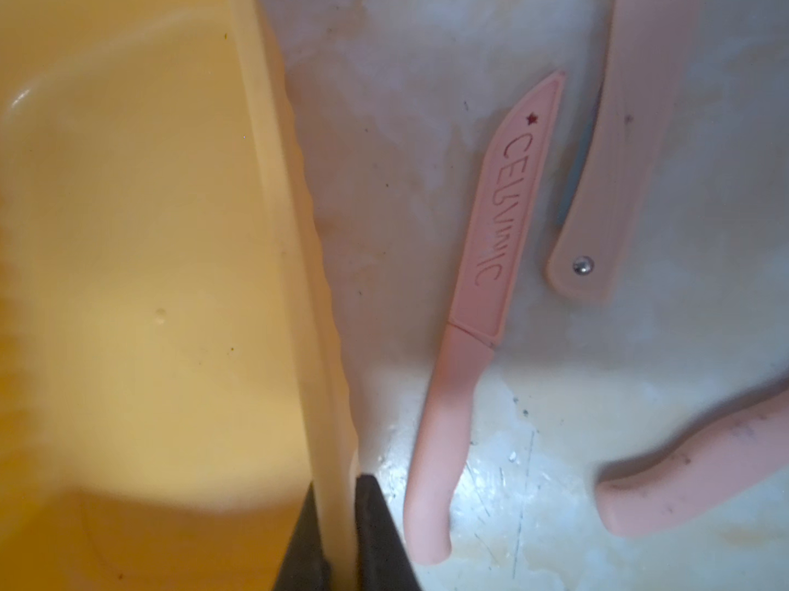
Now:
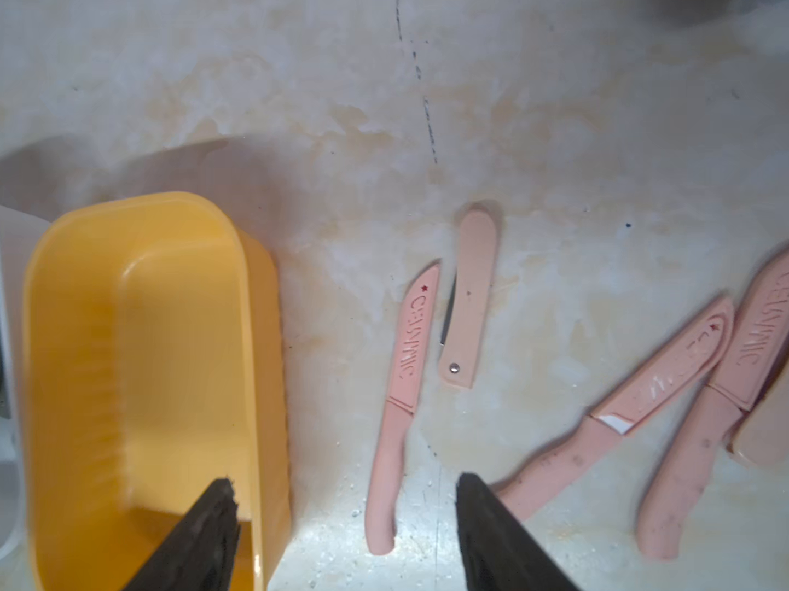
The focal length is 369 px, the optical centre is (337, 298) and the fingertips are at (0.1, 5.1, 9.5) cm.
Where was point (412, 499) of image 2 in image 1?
[481, 481]
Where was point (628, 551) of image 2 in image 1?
out of view
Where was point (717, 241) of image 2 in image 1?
out of view
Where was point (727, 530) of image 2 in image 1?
out of view
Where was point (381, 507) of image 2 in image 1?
[431, 496]
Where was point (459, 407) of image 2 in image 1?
[576, 336]
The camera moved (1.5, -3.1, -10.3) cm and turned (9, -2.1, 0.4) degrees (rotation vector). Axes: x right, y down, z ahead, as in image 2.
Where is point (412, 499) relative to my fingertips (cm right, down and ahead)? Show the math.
In image 1: (481, 481)
Lens distortion: small
With the camera's turn undone = (481, 481) rotated by (-9, 2.1, -0.4) degrees = (514, 563)
Parallax in x = 514 - 412 = 102 px
Pixels from centre = 514 - 337 = 177 px
Depth = (focal length * move right - pixels from centre * move ahead) / parallax = (369 * 1.5 - 177 * (-10.3)) / 102 = (553.5 - (-1823.1)) / 102 = 2376.6 / 102 = 23.3 cm
Right of the camera ~ 4.7 cm
Down from the camera ~ 11.9 cm
Offset = (right, down, depth) - fingertips = (4.7, 11.9, 23.3) - (0.1, 5.1, 9.5) = (4.6, 6.8, 13.8) cm
Would closing now pinch that exact spot? no
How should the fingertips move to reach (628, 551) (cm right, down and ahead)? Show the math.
In image 1: out of view, so can't triangulate
Depth by eye ~ 20.1 cm
Right of the camera ~ 15.9 cm
Down from the camera ~ 12.9 cm
Offset = (right, down, depth) - fingertips = (15.9, 12.9, 20.1) - (0.1, 5.1, 9.5) = (15.8, 7.8, 10.6) cm
Would closing now pinch that exact spot? no
